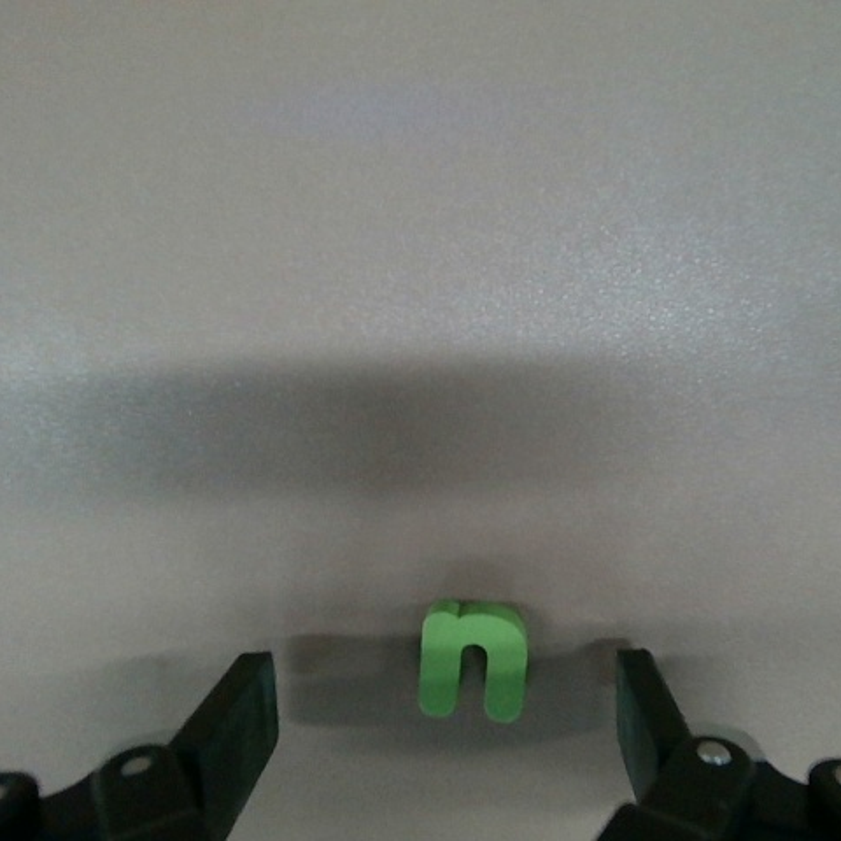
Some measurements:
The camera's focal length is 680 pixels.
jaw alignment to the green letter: right 0 cm, then up 2 cm
